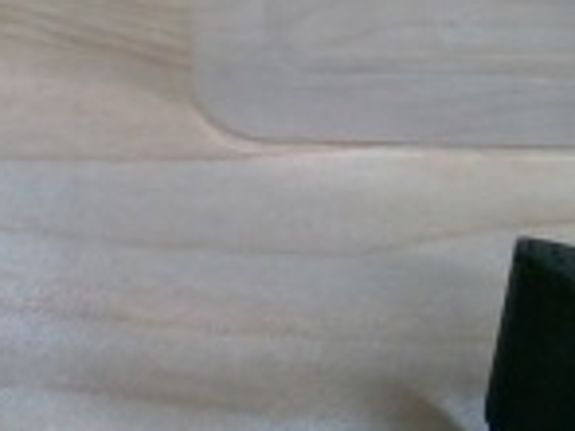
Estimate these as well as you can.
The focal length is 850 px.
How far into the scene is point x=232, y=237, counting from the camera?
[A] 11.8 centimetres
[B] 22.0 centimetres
[A]
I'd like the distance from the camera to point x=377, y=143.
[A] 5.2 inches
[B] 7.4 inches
[A]
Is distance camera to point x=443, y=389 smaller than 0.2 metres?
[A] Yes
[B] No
[A]
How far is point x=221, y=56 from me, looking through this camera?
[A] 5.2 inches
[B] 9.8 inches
[A]
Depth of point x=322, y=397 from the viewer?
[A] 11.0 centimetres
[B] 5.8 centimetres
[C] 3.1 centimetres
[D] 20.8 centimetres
[A]
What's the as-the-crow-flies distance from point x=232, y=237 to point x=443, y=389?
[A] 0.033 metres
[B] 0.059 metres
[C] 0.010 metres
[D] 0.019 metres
[A]
